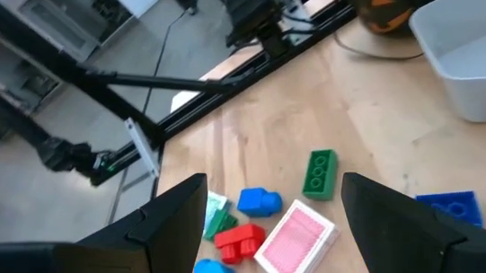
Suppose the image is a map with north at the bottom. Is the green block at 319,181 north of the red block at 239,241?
no
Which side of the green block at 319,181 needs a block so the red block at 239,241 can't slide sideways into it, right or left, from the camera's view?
left
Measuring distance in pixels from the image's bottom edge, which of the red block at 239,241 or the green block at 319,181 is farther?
the green block
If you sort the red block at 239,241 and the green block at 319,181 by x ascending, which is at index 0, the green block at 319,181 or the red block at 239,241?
the red block
